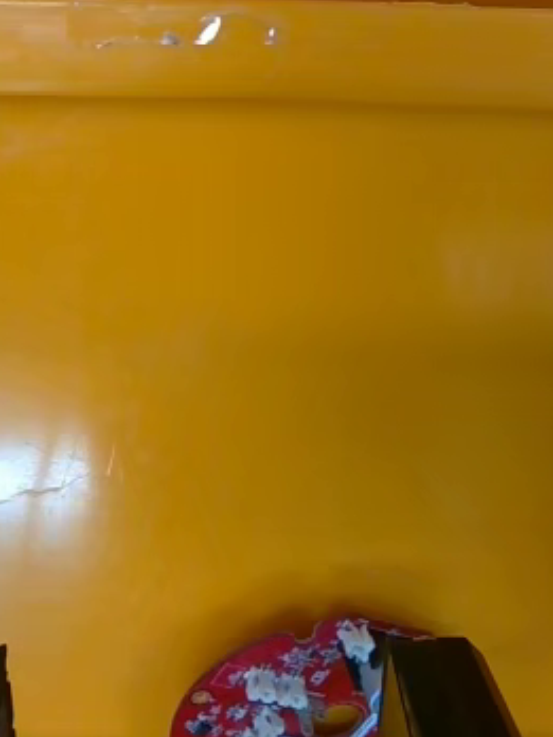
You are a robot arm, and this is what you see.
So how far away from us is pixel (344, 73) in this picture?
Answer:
Around 4.9 inches.
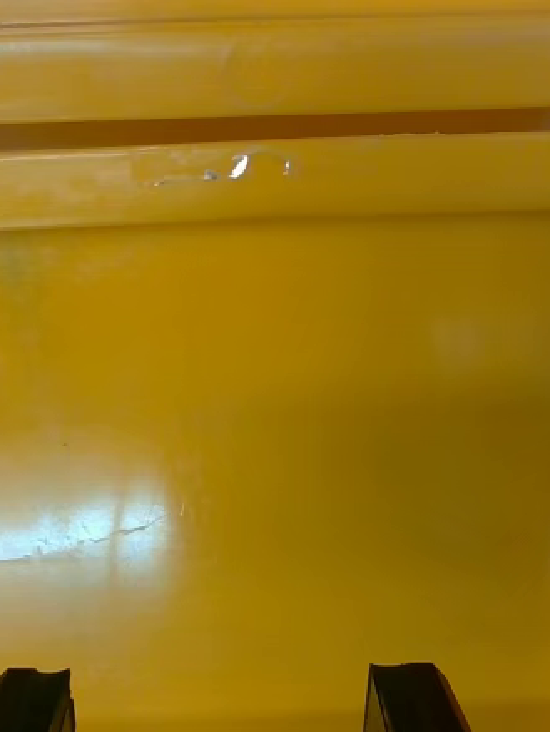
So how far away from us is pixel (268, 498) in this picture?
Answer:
Around 9.4 inches.
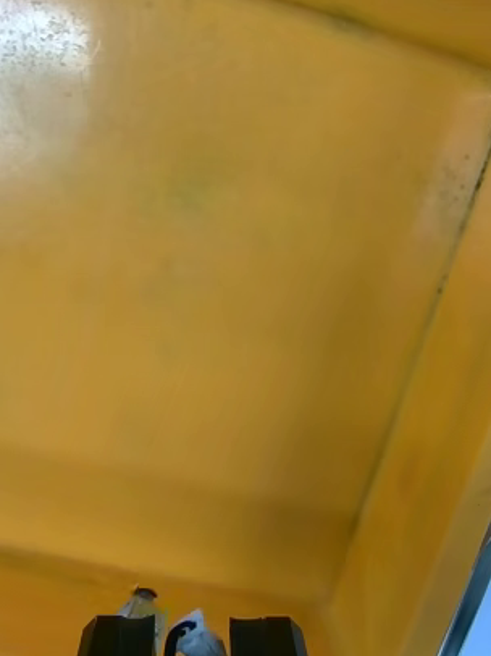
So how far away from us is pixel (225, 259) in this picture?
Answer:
Around 11.0 inches.
